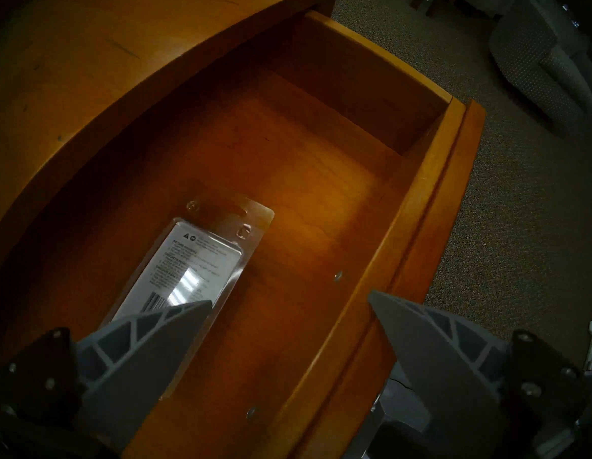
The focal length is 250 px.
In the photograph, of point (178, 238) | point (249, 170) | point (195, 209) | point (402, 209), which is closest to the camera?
point (402, 209)

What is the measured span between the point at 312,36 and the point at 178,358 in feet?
0.84

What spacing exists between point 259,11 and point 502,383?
0.21m

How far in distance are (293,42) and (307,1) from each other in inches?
1.77

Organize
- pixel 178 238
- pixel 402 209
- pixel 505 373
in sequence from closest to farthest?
1. pixel 505 373
2. pixel 402 209
3. pixel 178 238

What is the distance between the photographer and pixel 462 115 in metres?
0.18

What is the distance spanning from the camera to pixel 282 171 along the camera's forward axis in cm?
21.8

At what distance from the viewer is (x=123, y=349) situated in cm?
6.8

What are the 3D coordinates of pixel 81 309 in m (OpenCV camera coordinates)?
(-0.156, 0.057, 0.151)

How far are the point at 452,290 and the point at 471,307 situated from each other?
100mm

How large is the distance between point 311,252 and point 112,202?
16.6cm

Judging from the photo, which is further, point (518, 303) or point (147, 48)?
point (518, 303)

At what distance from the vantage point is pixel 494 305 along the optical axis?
2.633 ft

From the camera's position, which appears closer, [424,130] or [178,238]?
[178,238]

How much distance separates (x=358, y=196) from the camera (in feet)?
0.74

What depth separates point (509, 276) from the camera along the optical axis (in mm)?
858

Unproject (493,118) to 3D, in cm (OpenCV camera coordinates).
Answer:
(107.6, -61.3, 117.3)

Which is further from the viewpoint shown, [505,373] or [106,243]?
[106,243]

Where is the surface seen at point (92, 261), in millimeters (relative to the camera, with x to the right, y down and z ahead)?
(-153, 24, 163)

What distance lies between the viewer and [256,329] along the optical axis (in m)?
0.17

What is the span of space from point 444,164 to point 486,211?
104.5 centimetres

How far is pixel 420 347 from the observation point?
0.256 feet

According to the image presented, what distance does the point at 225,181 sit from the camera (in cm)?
20.5
